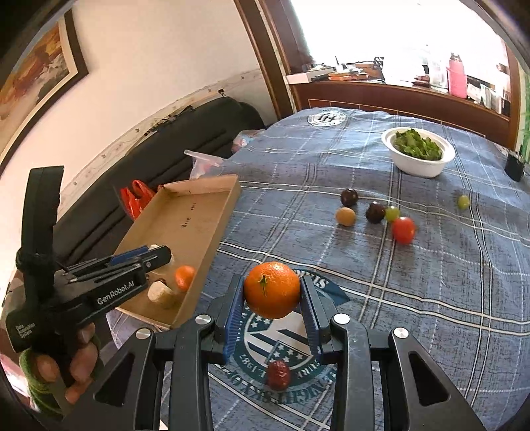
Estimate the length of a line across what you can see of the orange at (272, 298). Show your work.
Actual size ≈ 3.3 cm
Edges: (272, 261), (272, 319)
Size in pixels = 319 − 261 = 58 px
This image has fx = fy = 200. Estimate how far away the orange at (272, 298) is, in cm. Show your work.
Depth = focal length × actual size ÷ size in pixels = 200 × 3.3 ÷ 58 = 11.4 cm
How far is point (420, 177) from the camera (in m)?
0.280
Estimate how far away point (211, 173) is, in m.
0.506
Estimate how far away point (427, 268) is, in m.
0.187
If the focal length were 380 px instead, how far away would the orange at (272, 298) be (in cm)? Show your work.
Depth = focal length × actual size ÷ size in pixels = 380 × 3.3 ÷ 58 = 21.6 cm
